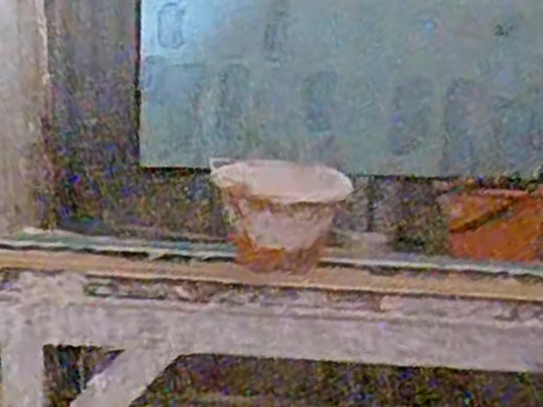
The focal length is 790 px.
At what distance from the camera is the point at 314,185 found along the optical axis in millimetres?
1492

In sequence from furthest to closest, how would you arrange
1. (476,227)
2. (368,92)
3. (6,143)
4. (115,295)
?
(368,92), (6,143), (476,227), (115,295)

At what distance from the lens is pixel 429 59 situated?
221.9 centimetres

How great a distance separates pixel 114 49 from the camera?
219.3cm

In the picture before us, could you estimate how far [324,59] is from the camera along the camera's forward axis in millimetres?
2250

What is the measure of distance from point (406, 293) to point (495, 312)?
15.9cm

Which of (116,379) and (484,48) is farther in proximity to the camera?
(484,48)

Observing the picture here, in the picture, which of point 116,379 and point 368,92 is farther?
point 368,92

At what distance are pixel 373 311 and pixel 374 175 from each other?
2.843 feet

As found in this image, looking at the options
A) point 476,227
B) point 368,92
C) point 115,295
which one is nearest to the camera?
point 115,295

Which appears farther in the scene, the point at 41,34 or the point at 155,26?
the point at 155,26

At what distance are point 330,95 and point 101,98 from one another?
2.117ft

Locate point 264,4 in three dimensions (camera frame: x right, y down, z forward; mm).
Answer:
(-19, -554, 2212)

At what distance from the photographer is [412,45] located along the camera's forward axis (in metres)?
2.223

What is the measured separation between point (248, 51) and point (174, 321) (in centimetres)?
103.6

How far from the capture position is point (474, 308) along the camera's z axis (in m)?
1.415

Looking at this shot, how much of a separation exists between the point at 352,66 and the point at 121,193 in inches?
29.43

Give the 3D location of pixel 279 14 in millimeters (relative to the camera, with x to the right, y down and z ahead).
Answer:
(23, -528, 2225)

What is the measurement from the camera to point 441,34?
7.247 ft

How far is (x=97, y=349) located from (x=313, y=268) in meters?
0.408

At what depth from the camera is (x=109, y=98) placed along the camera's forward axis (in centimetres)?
221.7

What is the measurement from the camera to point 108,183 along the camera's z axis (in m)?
2.248

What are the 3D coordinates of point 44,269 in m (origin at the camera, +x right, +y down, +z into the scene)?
(-0.396, 0.115, 1.388)
